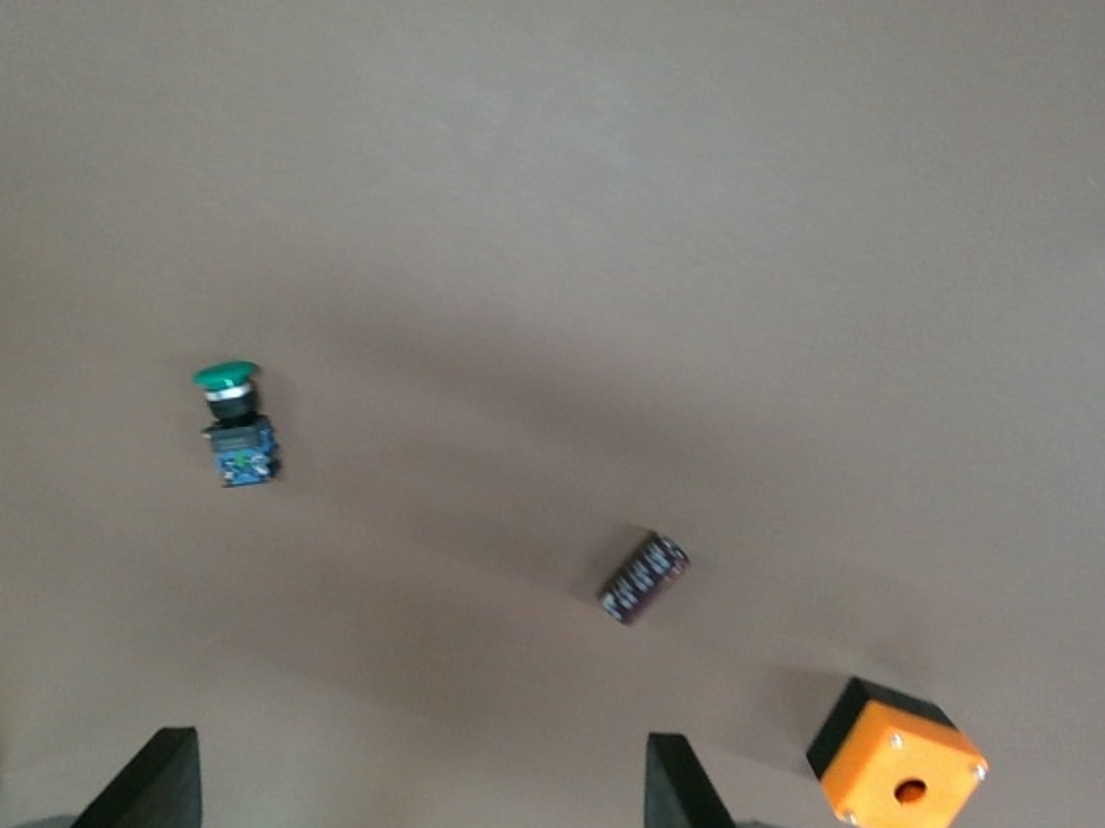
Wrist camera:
Q: Suppose the green-capped button at (x=234, y=423) gets flicked horizontally so it crosses the whole picture before leaving. Does it go left or right?
A: right
Q: Which half of a non-mirrored copy of this photo contains the green-capped button at (x=234, y=423), right or left?
A: left
